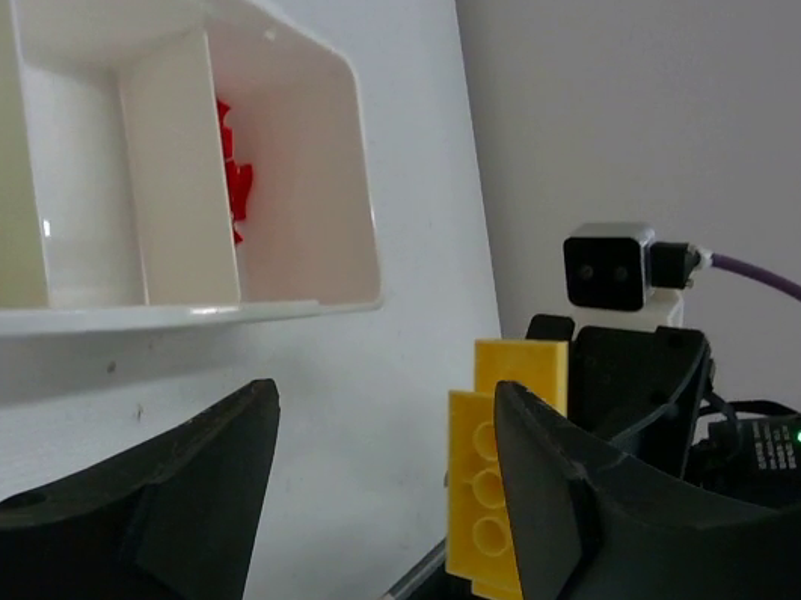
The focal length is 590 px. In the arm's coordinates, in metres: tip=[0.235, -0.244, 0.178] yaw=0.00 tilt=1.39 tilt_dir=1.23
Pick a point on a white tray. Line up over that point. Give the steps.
White tray: pixel (79, 70)
Spot straight below the gripper: (7, 435)
Error right in the picture ≈ -0.006 m (measured parallel to the ground, though from here the point appears right of the landing spot)
Error up in the picture ≈ 0.166 m
Picture right, in the arm's axes = (cos(yaw), sin(yaw)) = (cos(0.00), sin(0.00)) = (1.000, 0.000)
Picture up, in the arm's axes = (-sin(yaw), cos(yaw)) = (0.000, 1.000)
Move = error right × picture right + error up × picture up = -0.006 × (1.000, 0.000) + 0.166 × (0.000, 1.000) = (-0.006, 0.166) m
Goal = tip + move = (0.235, -0.244) + (-0.006, 0.166) = (0.229, -0.078) m
Length of the move = √((-0.006)² + 0.166²) = 0.166 m
Lined up to begin with (within 0.02 m)? 0.166 ≥ 0.02, so no
